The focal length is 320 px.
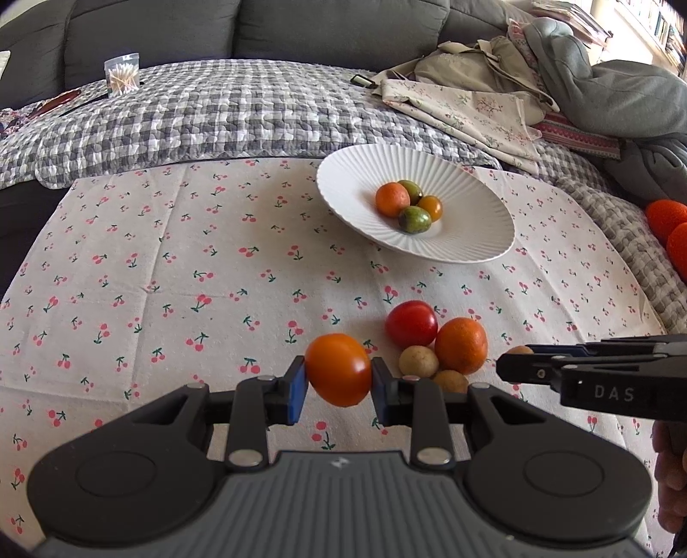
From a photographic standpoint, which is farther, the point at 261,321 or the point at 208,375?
the point at 261,321

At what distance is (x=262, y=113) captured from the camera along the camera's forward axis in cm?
37.8

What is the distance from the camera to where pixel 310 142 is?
0.389 meters

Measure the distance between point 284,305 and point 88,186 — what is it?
0.338 metres

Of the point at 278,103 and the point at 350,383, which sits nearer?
the point at 350,383

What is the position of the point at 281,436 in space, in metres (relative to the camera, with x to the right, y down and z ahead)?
(-0.035, 0.090, 0.178)

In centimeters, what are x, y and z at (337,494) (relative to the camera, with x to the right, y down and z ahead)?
(0.0, 3.8, 5.0)

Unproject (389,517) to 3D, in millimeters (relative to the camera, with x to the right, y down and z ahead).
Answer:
(9, 39, 44)

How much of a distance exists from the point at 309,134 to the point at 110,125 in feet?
0.967

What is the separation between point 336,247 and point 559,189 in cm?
44.3

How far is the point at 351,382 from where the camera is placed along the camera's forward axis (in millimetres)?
135

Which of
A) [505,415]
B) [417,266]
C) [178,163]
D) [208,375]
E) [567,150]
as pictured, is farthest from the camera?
[567,150]

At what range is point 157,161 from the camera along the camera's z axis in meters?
0.347

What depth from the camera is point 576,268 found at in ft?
1.100

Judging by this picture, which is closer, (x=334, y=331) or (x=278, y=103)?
(x=334, y=331)

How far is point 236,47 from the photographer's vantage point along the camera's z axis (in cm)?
66.8

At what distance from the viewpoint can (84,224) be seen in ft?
0.890

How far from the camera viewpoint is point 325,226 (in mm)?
308

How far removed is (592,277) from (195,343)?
457 millimetres

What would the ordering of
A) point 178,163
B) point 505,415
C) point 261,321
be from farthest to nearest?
point 178,163 > point 261,321 > point 505,415

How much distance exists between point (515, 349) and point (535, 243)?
247 millimetres

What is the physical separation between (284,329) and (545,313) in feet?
0.837

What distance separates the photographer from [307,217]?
317 mm
